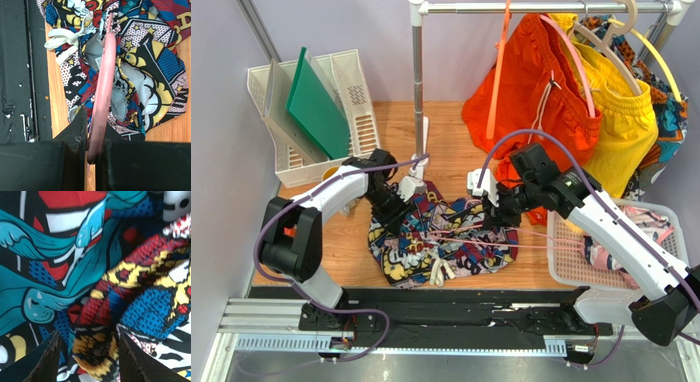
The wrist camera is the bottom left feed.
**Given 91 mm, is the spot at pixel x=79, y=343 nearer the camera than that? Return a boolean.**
False

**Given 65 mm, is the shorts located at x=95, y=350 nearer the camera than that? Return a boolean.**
False

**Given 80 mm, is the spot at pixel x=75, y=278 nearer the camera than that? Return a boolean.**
False

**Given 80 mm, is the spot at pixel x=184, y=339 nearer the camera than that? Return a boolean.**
False

